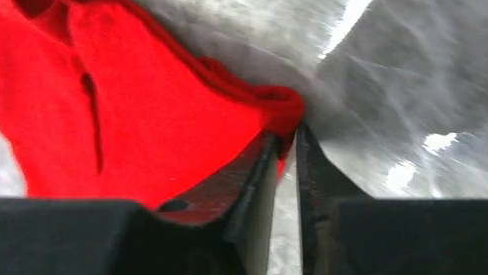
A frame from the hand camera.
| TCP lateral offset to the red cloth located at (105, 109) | 8.9 centimeters to the left |
